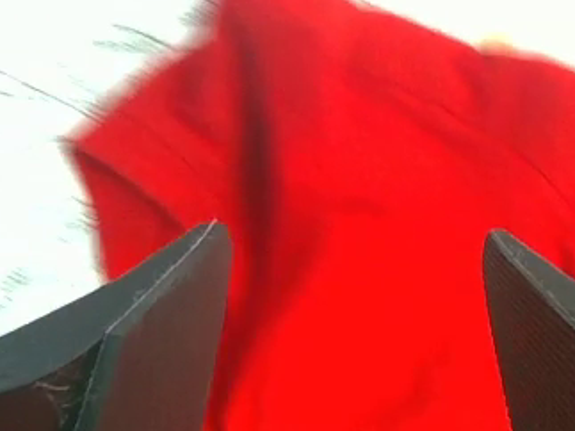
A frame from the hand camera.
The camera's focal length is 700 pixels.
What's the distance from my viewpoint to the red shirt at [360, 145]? The depth is 256 mm.
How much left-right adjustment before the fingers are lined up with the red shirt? Just about 2 mm right.
